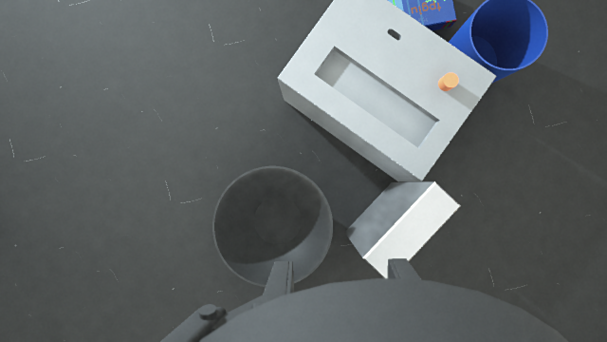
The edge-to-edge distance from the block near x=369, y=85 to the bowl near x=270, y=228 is 5 cm.
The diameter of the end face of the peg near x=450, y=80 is 1 cm.
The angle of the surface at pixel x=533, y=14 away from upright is 1°.
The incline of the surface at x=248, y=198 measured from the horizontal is 52°.
